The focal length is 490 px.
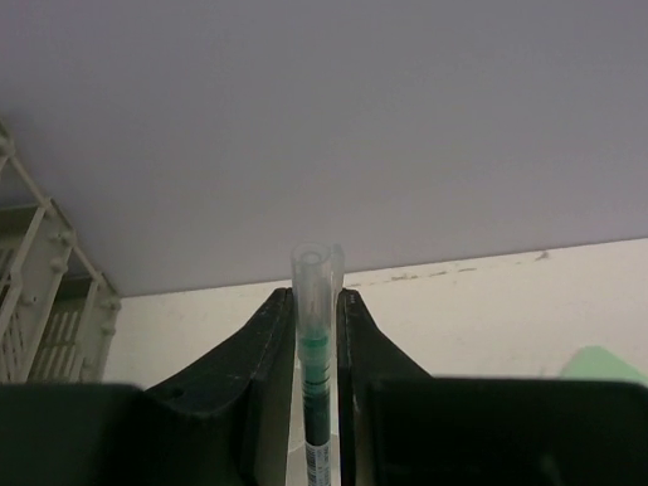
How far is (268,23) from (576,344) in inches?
15.08

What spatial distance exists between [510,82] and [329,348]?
0.31 metres

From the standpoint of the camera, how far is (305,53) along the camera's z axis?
34.9cm

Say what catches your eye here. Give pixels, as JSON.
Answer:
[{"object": "green pen", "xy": [317, 404]}]

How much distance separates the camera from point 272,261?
505 millimetres

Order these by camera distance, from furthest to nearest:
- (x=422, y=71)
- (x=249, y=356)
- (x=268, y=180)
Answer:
1. (x=268, y=180)
2. (x=422, y=71)
3. (x=249, y=356)

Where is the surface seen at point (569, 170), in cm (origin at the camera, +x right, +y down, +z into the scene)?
(22.7, -6.7, 44.8)

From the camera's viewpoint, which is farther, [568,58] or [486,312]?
[486,312]

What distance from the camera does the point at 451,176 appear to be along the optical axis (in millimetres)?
443

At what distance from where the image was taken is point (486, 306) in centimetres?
48.5

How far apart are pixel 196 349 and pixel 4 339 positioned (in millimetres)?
175

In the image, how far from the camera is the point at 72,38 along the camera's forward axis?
1.079 ft

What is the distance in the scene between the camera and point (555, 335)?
1.498 ft

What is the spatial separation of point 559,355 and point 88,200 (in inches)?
17.46

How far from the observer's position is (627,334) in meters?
0.45

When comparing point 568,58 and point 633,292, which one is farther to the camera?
point 633,292

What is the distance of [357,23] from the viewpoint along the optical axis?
13.22 inches

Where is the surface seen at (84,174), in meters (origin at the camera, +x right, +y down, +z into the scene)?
(-0.198, -0.057, 0.410)
